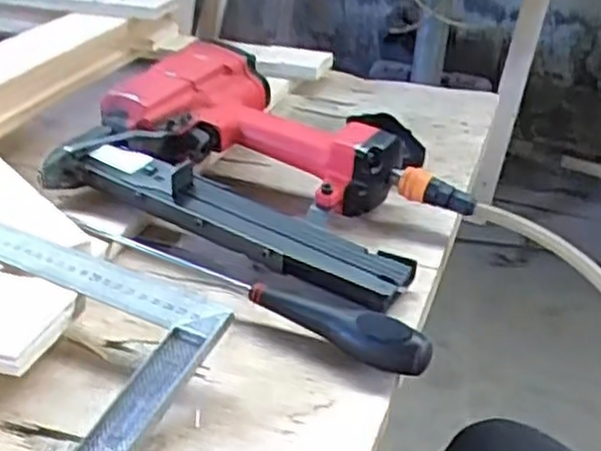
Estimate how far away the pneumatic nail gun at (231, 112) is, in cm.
66.8
